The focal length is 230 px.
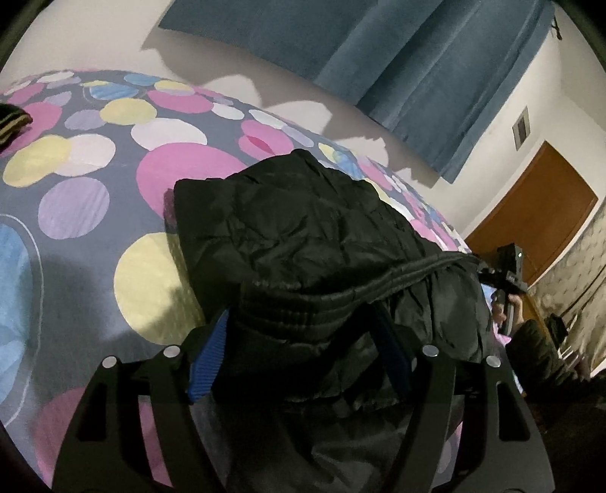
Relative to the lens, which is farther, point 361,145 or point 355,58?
point 361,145

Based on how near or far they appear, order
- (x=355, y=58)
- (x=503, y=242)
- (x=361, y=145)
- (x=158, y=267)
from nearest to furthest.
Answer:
(x=158, y=267), (x=355, y=58), (x=361, y=145), (x=503, y=242)

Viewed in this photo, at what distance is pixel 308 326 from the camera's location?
0.351 ft

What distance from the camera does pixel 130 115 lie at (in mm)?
235

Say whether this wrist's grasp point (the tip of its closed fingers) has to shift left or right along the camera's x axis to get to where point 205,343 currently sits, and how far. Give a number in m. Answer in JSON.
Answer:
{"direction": "left", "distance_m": 0.037}

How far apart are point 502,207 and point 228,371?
2.717 meters

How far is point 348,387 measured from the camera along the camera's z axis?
12.4cm

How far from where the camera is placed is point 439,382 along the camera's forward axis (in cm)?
5.5

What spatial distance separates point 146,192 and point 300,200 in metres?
0.156

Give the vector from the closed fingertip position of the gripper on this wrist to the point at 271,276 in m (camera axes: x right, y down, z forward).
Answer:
(-0.022, -0.015, 0.030)

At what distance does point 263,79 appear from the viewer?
1.832 feet

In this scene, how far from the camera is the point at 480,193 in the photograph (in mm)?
1597

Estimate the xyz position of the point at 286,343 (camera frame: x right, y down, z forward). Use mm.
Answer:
(-8, 49, 112)

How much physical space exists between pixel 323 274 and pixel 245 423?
120mm

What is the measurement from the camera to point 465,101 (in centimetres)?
68.5

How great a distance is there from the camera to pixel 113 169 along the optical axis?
0.560ft

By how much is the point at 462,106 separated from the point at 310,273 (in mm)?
1078

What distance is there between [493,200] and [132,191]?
2744 millimetres

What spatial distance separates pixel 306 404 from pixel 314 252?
118 mm

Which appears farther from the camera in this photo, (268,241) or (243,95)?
(243,95)

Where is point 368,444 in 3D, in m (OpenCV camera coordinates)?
(0.041, 0.124, 0.104)

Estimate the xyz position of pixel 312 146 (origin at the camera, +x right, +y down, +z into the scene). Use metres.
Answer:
(0.023, -0.240, 0.521)

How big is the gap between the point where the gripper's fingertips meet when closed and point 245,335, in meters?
0.037

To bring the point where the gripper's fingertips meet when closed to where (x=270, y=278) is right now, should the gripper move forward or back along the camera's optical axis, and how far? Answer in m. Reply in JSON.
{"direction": "forward", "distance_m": 0.029}

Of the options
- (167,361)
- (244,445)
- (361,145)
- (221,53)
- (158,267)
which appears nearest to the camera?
(167,361)

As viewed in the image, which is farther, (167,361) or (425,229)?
(425,229)

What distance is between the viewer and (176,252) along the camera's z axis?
0.537 feet
